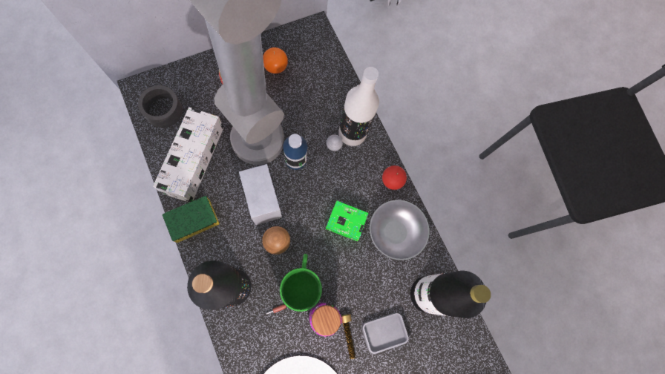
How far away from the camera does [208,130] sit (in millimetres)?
985

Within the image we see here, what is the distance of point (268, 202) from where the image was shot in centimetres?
92.1

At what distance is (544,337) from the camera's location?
1674 millimetres

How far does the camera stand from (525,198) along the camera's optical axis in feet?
6.002

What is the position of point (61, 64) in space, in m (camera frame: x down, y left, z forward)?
(-0.560, 1.233, 1.833)

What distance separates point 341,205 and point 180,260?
3.104 feet

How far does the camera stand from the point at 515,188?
1.839m

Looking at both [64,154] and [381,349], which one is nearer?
[381,349]

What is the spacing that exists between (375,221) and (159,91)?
0.648m

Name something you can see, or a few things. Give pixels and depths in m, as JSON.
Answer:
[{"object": "box", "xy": [189, 155], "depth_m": 0.965}, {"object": "ball", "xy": [334, 142], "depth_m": 1.031}, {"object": "bottle", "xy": [217, 286], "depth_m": 0.693}]

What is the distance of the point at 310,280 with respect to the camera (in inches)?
38.33

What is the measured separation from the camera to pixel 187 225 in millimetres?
956

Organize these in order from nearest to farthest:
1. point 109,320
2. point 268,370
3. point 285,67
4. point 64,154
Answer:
1. point 268,370
2. point 285,67
3. point 109,320
4. point 64,154

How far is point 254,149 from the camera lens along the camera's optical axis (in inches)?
39.91

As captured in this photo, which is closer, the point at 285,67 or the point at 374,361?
the point at 374,361

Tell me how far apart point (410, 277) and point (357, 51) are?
1315 mm

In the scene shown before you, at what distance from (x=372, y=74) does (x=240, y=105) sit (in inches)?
10.58

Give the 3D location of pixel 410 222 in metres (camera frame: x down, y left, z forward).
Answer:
(0.090, -0.199, 1.025)
